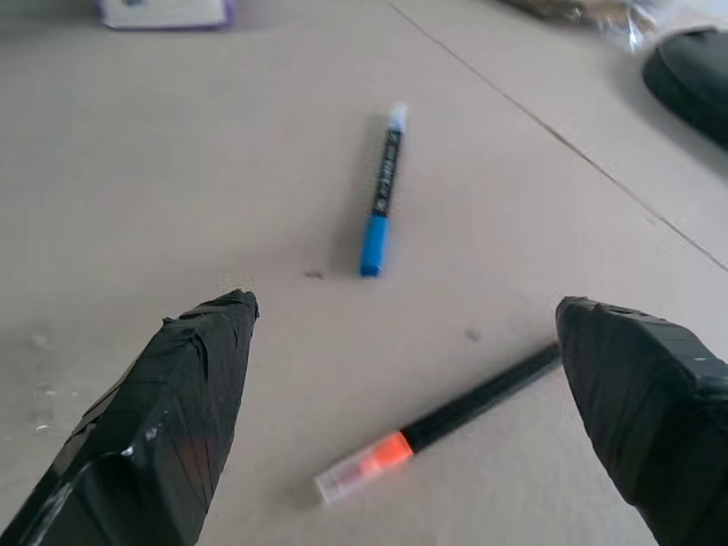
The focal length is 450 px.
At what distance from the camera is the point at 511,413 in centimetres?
17.2

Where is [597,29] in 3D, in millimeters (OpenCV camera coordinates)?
(227, -233, 425)

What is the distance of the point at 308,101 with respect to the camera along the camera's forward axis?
30.0 cm

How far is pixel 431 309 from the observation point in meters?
0.201

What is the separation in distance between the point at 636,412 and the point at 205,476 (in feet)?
0.231

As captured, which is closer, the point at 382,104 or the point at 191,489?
the point at 191,489

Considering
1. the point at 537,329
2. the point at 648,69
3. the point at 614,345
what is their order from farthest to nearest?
the point at 648,69, the point at 537,329, the point at 614,345

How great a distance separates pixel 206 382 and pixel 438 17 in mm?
433

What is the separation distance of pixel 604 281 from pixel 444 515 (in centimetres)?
14.2

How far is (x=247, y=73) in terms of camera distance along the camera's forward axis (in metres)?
0.315

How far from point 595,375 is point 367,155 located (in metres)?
0.208

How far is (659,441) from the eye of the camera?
6.6 centimetres

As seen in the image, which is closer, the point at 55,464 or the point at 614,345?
the point at 55,464

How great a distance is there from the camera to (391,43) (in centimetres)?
36.9

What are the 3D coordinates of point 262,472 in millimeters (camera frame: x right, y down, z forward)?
(-32, 67, 149)

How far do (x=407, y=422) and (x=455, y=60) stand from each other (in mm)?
305

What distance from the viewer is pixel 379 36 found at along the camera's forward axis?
37.4cm

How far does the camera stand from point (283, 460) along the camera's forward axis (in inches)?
6.01

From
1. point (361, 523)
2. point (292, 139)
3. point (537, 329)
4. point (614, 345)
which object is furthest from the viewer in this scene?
point (292, 139)

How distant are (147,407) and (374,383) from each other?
0.122 metres

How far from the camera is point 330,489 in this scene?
5.82 inches

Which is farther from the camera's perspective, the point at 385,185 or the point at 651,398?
the point at 385,185

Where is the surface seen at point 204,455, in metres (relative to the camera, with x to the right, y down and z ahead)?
(-0.025, 0.030, 0.072)
